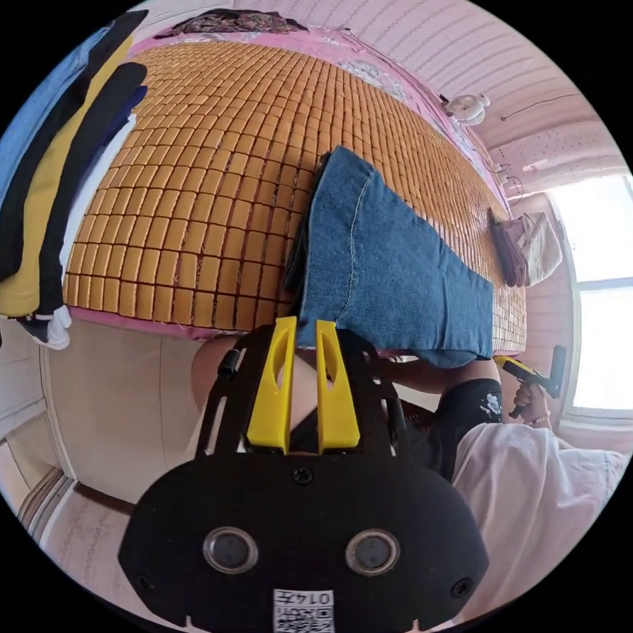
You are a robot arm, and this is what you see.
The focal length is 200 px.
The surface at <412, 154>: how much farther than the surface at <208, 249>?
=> 19.5 cm.
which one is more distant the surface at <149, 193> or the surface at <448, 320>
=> The surface at <448, 320>.
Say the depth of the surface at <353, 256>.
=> 22.4 cm.
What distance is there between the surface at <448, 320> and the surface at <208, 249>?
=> 40.3 cm.
